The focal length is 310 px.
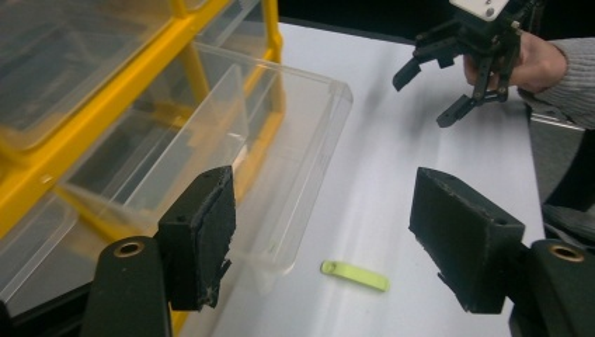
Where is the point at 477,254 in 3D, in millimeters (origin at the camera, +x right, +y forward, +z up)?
(43, 73, -21)

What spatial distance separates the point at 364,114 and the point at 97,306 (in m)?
0.42

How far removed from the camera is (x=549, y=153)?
123.0cm

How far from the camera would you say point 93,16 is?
0.14 meters

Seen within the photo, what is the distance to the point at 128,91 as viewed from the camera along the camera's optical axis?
0.528 ft

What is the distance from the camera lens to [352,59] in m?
0.51

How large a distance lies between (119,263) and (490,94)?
374mm

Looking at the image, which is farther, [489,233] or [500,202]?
[500,202]

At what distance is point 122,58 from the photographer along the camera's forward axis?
0.533 ft

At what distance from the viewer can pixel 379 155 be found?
40.0cm

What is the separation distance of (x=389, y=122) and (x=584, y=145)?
0.31m

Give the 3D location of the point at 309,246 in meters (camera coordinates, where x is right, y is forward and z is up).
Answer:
(0.013, 0.329, -0.084)

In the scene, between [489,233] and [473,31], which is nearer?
[489,233]

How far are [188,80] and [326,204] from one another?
8.06 inches

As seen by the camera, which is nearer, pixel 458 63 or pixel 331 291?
pixel 331 291

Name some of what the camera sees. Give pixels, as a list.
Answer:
- clear drawer (232, 153)

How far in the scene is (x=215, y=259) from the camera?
0.08m

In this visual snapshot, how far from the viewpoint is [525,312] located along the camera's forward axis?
6.6cm
